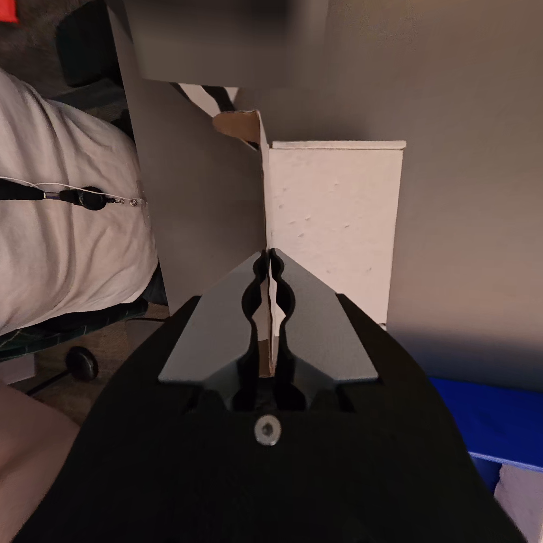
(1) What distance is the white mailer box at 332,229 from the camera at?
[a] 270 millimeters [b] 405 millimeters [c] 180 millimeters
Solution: [c] 180 millimeters
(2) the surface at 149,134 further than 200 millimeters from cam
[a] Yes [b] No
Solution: [a] Yes
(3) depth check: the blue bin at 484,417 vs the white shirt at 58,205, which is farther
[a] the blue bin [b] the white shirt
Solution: [b] the white shirt
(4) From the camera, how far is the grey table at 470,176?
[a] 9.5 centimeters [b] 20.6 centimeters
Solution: [b] 20.6 centimeters
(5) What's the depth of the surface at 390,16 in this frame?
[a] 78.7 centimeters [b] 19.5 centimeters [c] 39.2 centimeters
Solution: [b] 19.5 centimeters
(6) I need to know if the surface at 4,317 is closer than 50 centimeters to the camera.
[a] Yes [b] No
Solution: [a] Yes
